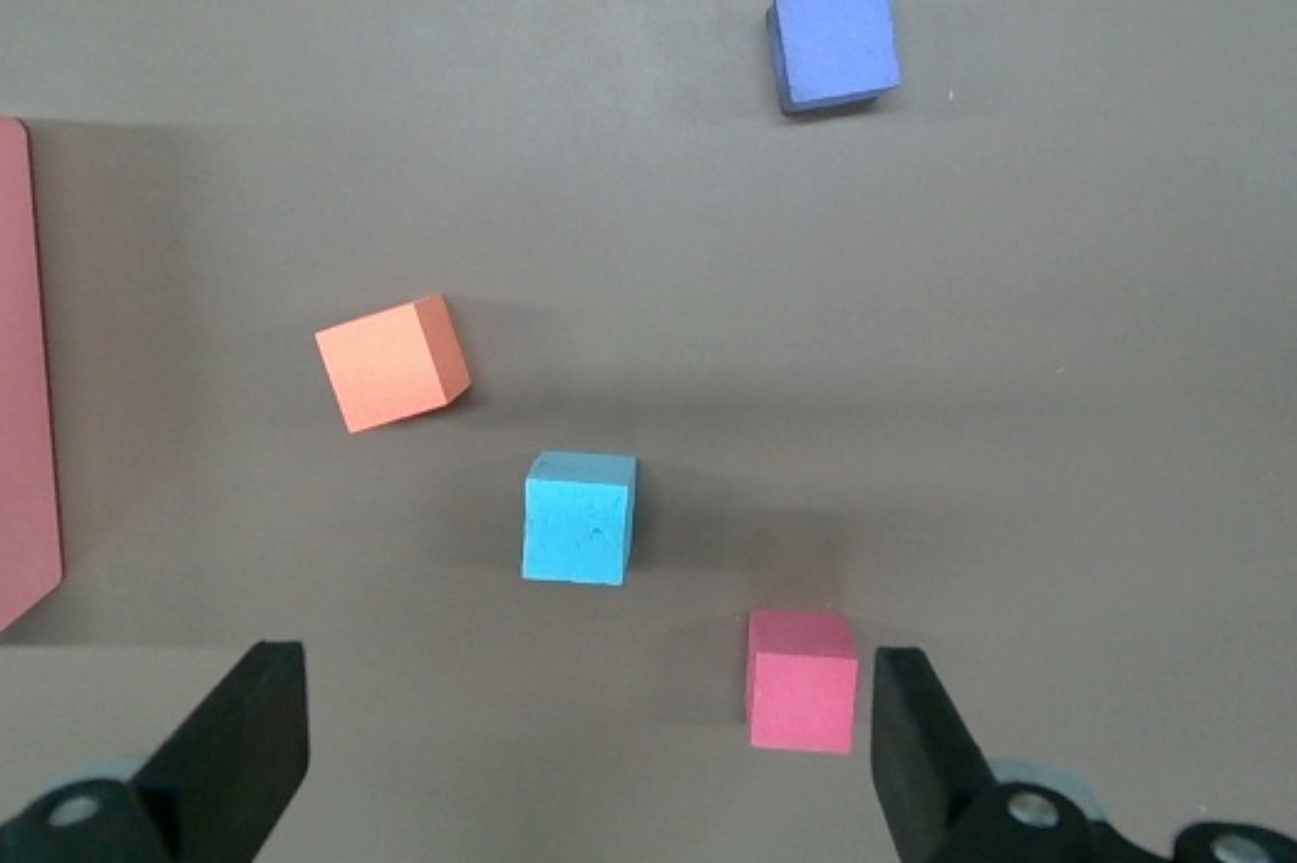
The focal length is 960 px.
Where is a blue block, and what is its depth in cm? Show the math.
Location: (579, 492)
Opposite edges: (575, 582), (583, 453)
Apparent size = √((583 - 575)² + (582 - 453)²) = 129 px
Actual size ≈ 7.5 cm
Depth = focal length × actual size / apparent size = 960 × 7.5 / 129 = 55.8 cm
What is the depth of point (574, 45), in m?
0.568
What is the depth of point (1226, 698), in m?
0.605
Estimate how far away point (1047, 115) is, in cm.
56.3
